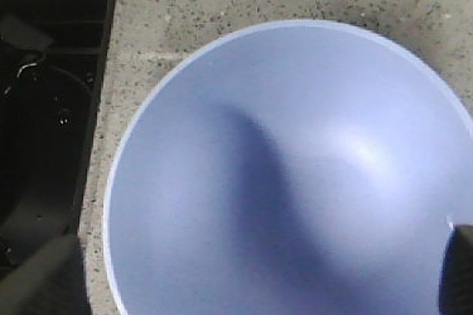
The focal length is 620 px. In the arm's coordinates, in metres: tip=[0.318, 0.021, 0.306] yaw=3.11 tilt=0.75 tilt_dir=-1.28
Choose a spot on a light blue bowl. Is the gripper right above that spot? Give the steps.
Light blue bowl: at (297, 171)
Spot straight below the gripper: (379, 300)
Offset right in the image ~ -0.036 m
Offset up in the image ~ 0.062 m
Image right, in the arm's axes = (cos(yaw), sin(yaw)) = (cos(3.11), sin(3.11)) = (-1.000, 0.032)
Image up, in the arm's axes = (-sin(yaw), cos(yaw)) = (-0.032, -1.000)
Move = offset right * image right + offset up * image up = -0.036 * (-1.000, 0.032) + 0.062 * (-0.032, -1.000) = (0.034, -0.063) m
New position = tip + move = (0.318, 0.021) + (0.034, -0.063) = (0.352, -0.042) m
Distance to move = sqrt(0.034**2 + (-0.063)**2) = 0.072 m
Lined up (within 0.02 m)? 0.072 >= 0.02, so no
